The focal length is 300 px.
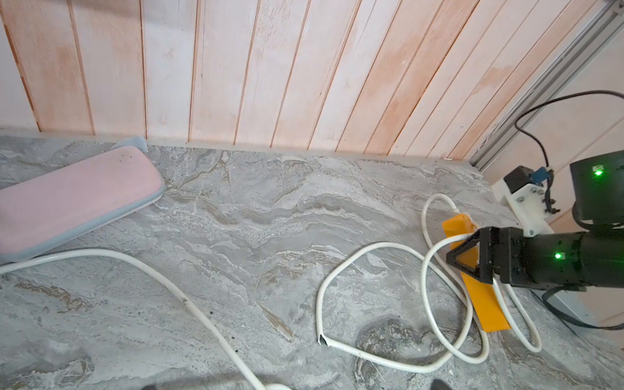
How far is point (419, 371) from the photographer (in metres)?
0.35

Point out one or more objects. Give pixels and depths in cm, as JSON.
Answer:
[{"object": "orange power strip", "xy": [485, 306], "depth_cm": 42.4}]

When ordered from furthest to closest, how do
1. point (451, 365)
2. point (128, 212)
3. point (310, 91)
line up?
point (310, 91) > point (451, 365) > point (128, 212)

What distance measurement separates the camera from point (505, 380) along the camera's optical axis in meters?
0.39

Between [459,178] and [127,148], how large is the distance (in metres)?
0.63

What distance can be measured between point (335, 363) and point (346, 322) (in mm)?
50

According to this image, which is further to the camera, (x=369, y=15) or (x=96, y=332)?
(x=369, y=15)

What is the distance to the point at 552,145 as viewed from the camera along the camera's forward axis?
2.204ft

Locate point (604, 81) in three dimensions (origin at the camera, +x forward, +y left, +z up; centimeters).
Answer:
(60.9, -53.2, 19.1)

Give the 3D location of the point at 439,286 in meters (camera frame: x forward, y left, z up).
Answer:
(0.457, -0.188, -0.130)

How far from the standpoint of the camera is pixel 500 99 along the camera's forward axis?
0.69 meters

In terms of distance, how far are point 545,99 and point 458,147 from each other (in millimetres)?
172

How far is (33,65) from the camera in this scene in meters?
0.34

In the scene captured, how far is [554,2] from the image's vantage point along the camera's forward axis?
562 millimetres

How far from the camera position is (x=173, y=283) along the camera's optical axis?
0.30m

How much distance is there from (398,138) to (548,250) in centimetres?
35.6

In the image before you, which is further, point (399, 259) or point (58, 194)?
point (399, 259)

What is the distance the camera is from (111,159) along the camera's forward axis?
13.47 inches
